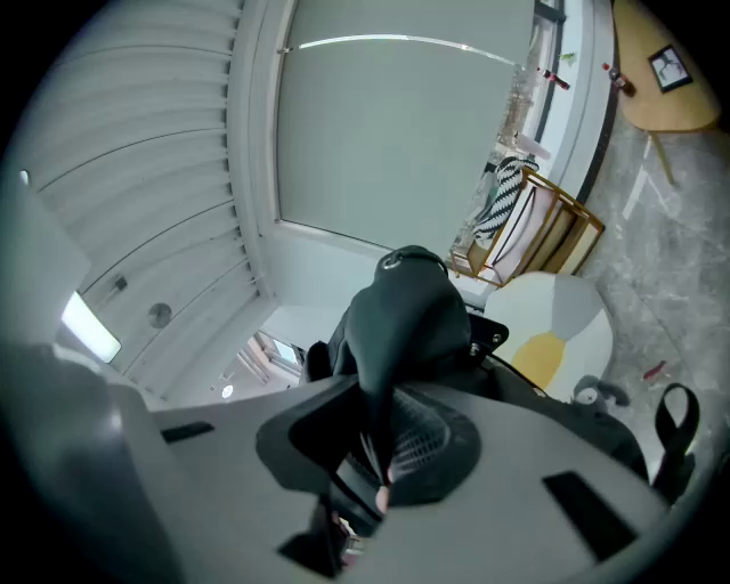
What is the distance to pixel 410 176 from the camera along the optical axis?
3.674 feet

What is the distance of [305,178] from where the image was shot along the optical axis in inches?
53.39

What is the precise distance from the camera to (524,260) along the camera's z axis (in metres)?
0.77

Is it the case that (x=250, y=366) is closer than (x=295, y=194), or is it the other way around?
(x=295, y=194)

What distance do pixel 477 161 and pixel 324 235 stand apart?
1421 mm

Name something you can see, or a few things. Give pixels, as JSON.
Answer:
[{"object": "backpack", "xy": [411, 313]}]

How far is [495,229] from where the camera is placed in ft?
2.45

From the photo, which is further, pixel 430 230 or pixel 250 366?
pixel 250 366

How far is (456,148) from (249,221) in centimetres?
194.0

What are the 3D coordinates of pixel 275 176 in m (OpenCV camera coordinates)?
(-0.921, -1.126, 1.398)

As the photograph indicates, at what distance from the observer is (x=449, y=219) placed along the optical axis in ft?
4.02

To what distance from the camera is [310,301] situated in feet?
7.05

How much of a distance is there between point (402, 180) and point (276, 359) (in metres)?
7.09

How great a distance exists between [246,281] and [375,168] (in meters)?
2.02

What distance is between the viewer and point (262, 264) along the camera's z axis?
191.3 centimetres

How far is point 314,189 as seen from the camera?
140.7cm

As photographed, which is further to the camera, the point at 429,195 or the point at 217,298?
the point at 217,298

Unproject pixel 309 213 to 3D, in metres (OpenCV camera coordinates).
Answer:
(-0.588, -0.761, 1.587)
